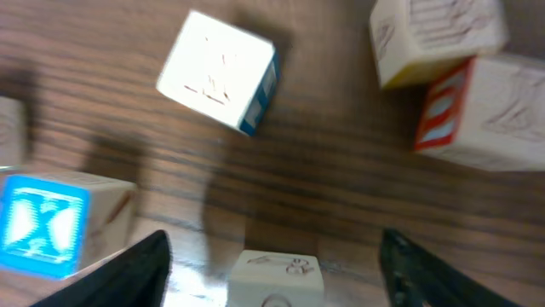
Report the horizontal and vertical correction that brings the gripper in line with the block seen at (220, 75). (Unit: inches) Left by 0.6 inches / up by 2.2 inches
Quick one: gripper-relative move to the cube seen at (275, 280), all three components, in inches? Right by 0.1 inches / down by 0.0 inches / back by 0.4 inches
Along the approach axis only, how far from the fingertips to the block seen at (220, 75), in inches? 0.7 inches
